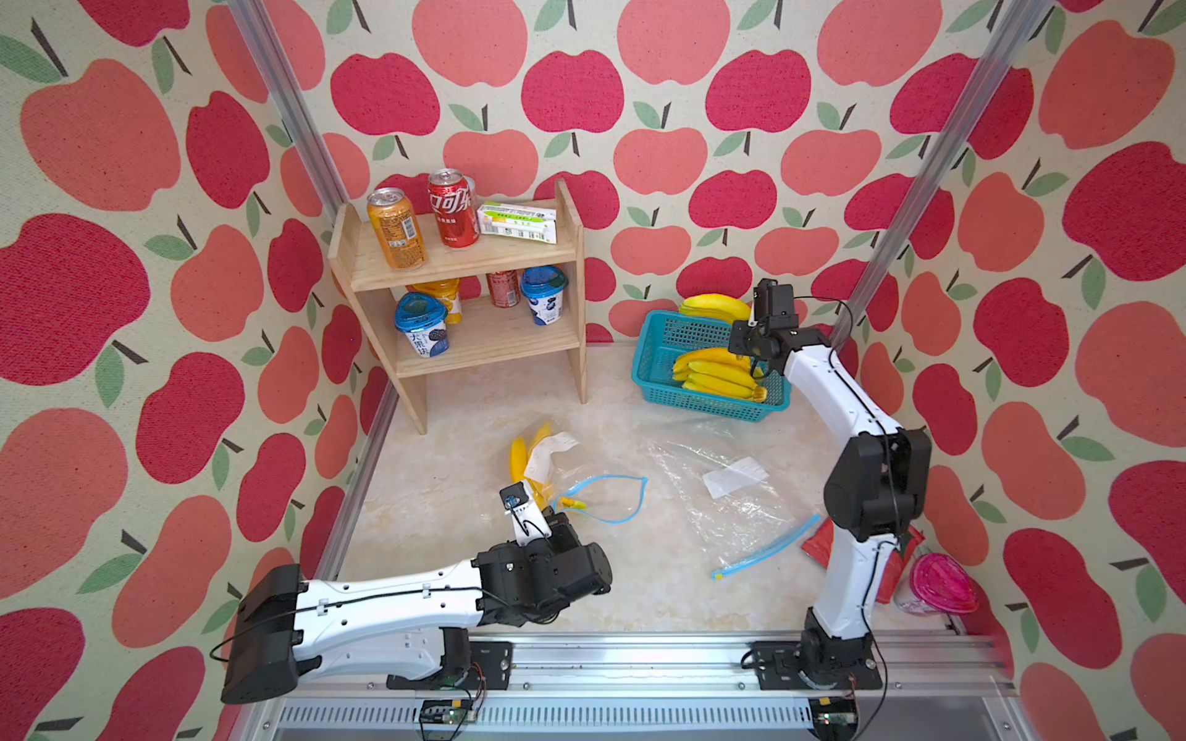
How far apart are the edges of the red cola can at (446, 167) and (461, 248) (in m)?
0.13
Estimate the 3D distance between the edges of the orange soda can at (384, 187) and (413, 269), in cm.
12.4
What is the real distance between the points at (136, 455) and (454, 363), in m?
0.48
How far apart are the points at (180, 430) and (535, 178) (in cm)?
73.1
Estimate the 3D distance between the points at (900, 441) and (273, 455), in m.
0.94
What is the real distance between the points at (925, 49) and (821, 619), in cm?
94.2
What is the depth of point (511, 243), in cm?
79.8
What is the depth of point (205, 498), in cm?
64.3
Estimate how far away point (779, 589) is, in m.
0.84
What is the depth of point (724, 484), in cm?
90.9
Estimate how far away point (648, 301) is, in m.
1.17
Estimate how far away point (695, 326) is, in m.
1.17
